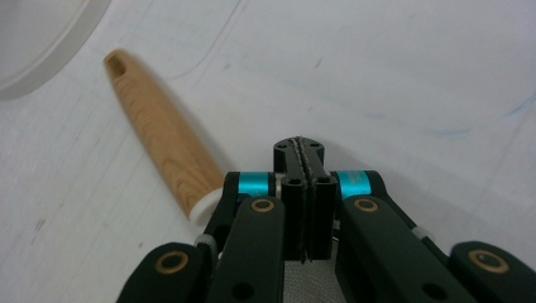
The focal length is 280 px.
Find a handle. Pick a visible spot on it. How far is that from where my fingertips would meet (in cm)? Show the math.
Where the fingertips would meet: pixel (289, 172), depth ≈ 11.2 cm
Handle: pixel (161, 135), depth ≈ 13.3 cm
Ahead = object depth - fingertip depth = 13.3 - 11.2 = 2.1 cm
Right of the fingertips ≈ -6.1 cm
Down from the fingertips ≈ -1.6 cm
Total distance = √(ahead² + right² + down²) = √(2.1² + (-6.1)² + (-1.6)²) = 6.6 cm
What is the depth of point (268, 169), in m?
0.102
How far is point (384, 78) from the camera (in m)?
0.103
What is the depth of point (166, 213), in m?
0.126
